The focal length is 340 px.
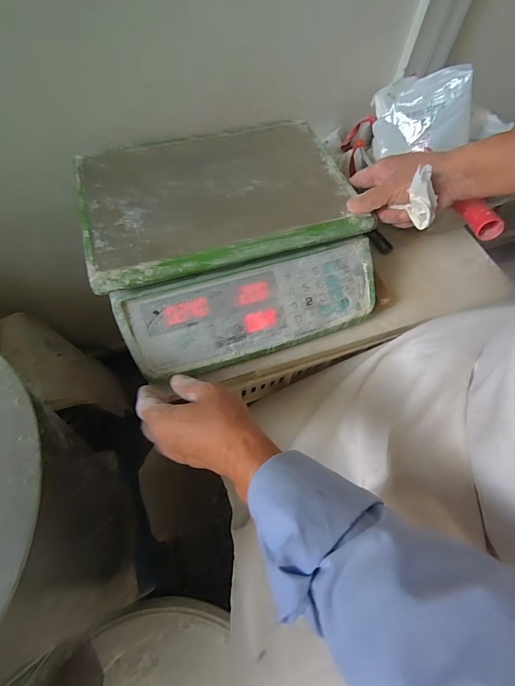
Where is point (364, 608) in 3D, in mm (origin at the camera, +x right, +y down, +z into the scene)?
(53, 132, 169)

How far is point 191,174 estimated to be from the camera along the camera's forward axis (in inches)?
16.85

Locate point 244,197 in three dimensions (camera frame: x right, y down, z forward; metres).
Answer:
(-0.016, -0.178, 0.416)

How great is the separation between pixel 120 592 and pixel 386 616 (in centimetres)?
50.8

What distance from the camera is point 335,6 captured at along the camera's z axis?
45.4cm

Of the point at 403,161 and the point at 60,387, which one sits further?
the point at 60,387

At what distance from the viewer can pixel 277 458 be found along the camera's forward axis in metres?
0.238

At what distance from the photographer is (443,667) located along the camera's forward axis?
0.144 meters

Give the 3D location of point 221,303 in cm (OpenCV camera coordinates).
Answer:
(-4.2, -4.6, 39.7)

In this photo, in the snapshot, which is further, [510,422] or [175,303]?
[175,303]

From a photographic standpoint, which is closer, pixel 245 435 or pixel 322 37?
pixel 245 435

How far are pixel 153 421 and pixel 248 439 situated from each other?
8.4 cm

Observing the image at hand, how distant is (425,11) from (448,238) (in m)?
0.325

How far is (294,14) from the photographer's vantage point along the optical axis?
448mm

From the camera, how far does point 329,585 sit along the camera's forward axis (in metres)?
0.185

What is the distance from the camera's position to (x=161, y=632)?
2.430 ft

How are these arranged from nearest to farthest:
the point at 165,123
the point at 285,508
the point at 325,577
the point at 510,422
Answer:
the point at 325,577 → the point at 285,508 → the point at 510,422 → the point at 165,123

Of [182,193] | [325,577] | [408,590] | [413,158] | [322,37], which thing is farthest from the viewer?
[322,37]

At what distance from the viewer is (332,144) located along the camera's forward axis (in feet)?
1.955

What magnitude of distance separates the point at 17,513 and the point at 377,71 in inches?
28.65

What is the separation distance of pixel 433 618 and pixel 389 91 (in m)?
0.638

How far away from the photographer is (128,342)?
37.4cm

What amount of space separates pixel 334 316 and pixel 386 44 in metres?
0.437
